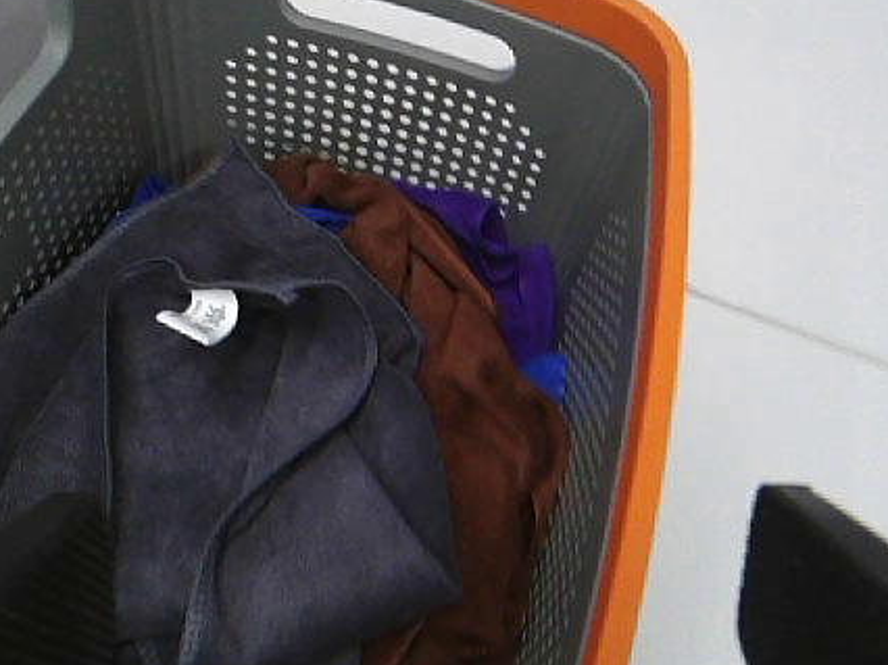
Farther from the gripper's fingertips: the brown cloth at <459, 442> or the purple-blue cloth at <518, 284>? purple-blue cloth
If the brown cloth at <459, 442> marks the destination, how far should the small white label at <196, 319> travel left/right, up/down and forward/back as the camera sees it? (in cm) 11.0 right / 5.4 down / 1.7 forward
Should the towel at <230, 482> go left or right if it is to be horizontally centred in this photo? right
